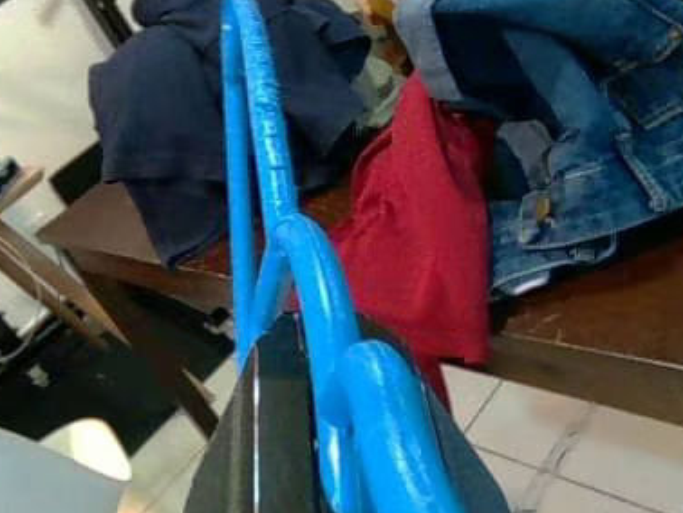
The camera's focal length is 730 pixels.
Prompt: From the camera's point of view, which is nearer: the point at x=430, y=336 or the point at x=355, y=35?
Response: point at x=430, y=336

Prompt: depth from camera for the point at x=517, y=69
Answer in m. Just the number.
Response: 0.505

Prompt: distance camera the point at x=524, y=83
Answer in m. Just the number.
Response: 0.512

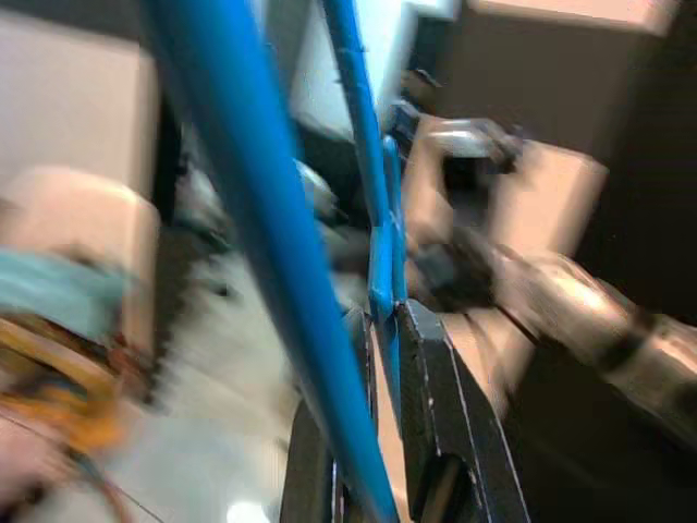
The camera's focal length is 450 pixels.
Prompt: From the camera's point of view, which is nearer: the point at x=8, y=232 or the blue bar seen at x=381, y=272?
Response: blue bar seen at x=381, y=272

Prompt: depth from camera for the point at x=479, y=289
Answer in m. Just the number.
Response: 0.334

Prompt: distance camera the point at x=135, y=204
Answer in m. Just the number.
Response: 0.847

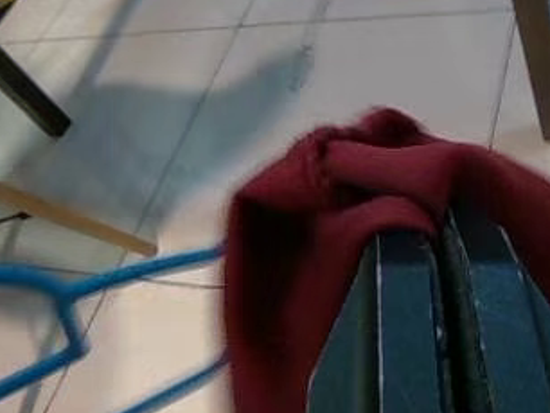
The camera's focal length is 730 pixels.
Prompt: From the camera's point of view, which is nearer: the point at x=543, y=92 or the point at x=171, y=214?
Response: point at x=543, y=92

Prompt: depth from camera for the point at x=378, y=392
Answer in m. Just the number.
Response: 0.070

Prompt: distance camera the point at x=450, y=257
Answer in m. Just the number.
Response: 0.086

